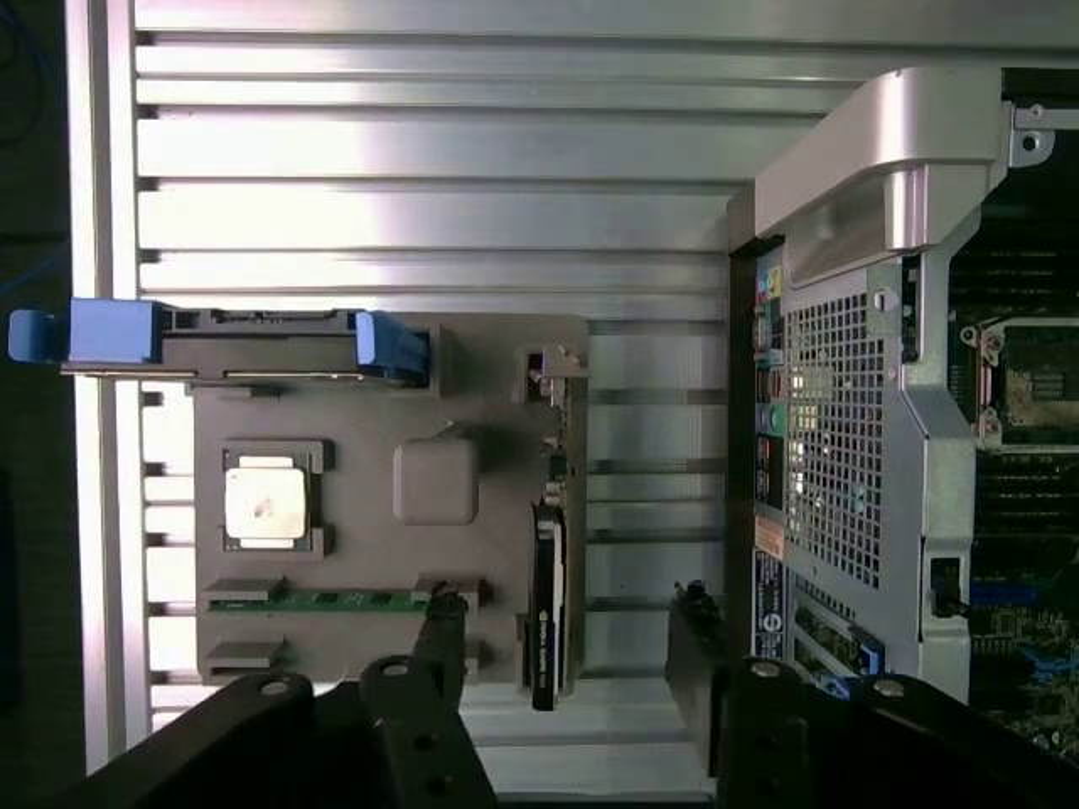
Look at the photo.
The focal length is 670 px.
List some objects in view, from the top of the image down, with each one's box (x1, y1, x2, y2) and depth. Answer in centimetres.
- silver computer case: [732, 67, 1032, 699], 23.9 cm
- CPU processor: [223, 440, 330, 560], 35.3 cm
- green RAM stick: [209, 590, 427, 613], 35.2 cm

